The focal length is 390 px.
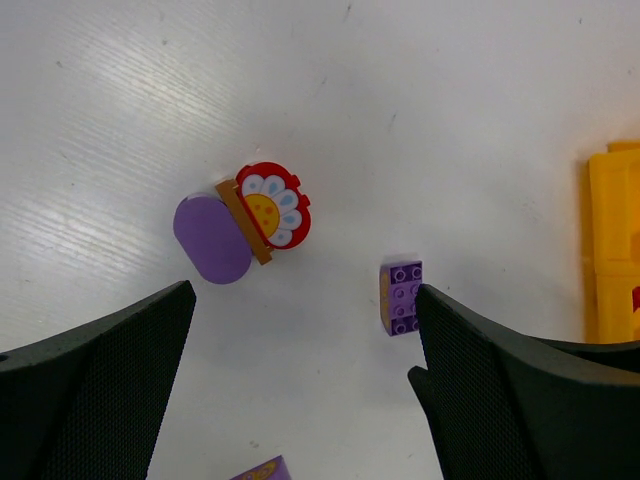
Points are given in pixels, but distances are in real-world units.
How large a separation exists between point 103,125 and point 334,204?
0.172m

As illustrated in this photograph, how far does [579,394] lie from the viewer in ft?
0.182

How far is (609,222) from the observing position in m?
0.364

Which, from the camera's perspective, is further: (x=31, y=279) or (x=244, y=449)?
(x=244, y=449)

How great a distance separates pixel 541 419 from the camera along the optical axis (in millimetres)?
65

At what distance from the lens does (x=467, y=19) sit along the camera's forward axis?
1.037ft

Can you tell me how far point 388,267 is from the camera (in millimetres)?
324

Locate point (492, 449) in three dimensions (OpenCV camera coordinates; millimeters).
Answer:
(38, 45, 84)

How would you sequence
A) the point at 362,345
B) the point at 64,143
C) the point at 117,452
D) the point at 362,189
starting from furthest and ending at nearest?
the point at 362,345 → the point at 362,189 → the point at 64,143 → the point at 117,452

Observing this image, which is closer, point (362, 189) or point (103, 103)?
point (103, 103)

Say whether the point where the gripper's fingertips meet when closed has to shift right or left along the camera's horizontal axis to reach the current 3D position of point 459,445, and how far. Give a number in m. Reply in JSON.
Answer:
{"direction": "right", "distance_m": 0.043}

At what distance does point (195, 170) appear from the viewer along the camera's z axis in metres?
0.279

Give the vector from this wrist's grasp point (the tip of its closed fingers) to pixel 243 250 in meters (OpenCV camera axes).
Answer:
(-0.046, -0.012, 0.120)

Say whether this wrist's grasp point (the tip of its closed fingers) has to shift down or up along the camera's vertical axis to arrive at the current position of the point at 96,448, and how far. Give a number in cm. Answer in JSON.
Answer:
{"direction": "down", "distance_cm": 2.9}

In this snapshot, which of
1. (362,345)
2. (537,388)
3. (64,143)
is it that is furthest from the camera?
(362,345)

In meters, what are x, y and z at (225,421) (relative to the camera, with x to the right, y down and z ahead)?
(-0.078, 0.150, 0.327)

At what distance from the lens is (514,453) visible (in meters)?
0.075

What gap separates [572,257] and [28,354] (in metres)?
0.460

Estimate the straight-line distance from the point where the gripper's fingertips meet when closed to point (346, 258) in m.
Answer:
0.181

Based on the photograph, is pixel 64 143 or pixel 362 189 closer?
pixel 64 143

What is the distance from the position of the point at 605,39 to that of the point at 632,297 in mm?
247

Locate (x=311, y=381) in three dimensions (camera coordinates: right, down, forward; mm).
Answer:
(-6, 122, 343)

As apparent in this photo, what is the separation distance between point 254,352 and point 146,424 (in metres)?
0.213

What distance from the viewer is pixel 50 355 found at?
78mm

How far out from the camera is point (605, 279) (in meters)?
0.383

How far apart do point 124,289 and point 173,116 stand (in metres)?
0.128

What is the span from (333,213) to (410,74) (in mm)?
127
